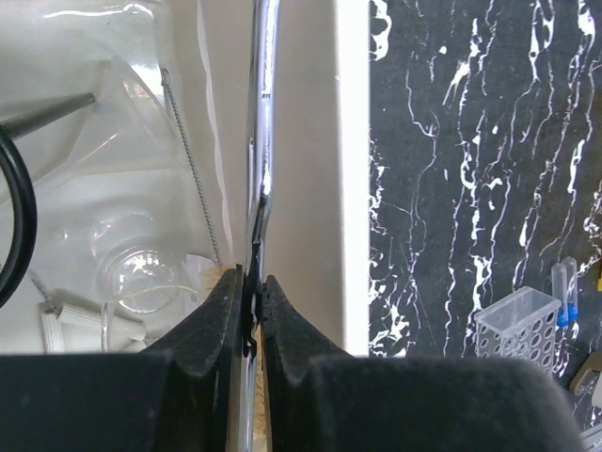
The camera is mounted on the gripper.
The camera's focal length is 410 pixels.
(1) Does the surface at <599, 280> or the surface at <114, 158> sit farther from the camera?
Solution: the surface at <599, 280>
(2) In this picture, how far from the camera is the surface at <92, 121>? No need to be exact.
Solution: 8in
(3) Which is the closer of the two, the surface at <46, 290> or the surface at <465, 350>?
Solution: the surface at <46, 290>
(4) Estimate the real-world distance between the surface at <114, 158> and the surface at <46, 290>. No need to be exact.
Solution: 3in
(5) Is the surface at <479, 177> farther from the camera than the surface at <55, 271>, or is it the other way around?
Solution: the surface at <479, 177>
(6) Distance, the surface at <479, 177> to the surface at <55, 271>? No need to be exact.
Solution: 13in
